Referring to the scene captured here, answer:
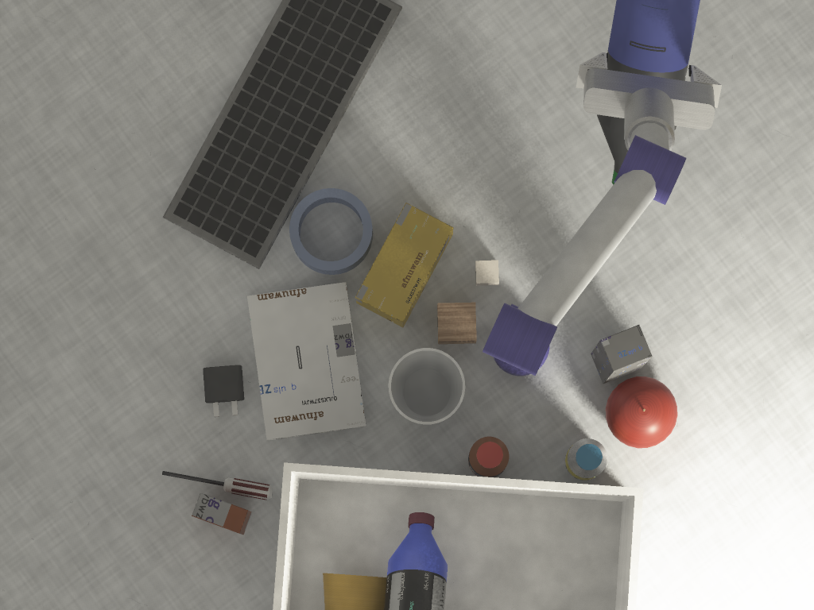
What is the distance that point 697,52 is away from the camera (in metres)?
3.659

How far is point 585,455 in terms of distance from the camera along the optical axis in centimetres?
350.1

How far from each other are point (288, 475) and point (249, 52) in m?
0.562

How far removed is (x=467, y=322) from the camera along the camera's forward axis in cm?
358.6

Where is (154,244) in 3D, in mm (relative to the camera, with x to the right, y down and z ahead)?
(-300, -72, 3642)

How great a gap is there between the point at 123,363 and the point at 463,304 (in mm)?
411

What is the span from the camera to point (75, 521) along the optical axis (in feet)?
11.848

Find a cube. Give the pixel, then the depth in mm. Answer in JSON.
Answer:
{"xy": [456, 323], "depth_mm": 3586}

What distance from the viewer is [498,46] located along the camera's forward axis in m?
3.661

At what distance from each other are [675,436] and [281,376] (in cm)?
47.0

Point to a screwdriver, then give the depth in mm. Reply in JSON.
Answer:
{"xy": [234, 486], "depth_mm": 3597}

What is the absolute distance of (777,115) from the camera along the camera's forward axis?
365.2cm

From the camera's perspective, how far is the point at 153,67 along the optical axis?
12.013ft

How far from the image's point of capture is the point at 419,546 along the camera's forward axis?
11.521 ft

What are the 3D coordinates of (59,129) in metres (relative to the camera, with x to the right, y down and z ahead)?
(-0.416, -0.209, 3.655)

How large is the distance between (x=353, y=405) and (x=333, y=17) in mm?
465
